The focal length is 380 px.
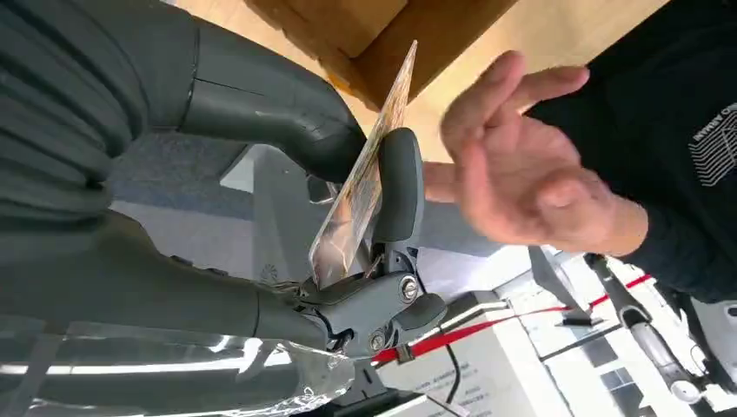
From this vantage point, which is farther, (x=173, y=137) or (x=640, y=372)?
(x=640, y=372)

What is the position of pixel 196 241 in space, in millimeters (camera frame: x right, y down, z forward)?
(-854, 153, 1857)

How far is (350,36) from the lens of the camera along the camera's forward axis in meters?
0.265

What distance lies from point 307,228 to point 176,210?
2.087 ft

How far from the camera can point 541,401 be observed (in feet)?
14.639

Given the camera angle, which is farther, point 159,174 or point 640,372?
point 640,372

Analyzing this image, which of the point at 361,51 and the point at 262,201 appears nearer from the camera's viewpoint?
the point at 361,51

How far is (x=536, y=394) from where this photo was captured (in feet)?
14.739

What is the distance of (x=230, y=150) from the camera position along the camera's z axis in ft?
4.726

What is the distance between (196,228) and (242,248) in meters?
0.339

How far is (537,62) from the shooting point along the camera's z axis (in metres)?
0.473

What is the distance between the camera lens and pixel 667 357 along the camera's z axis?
1417 millimetres

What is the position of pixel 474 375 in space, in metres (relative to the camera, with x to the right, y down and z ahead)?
(1.322, 2.079, 4.722)

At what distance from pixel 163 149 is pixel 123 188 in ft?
0.822

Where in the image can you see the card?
(365, 182)

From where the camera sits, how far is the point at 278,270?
125.4 centimetres

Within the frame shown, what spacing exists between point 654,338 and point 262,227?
5.098 feet

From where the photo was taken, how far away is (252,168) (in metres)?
1.516
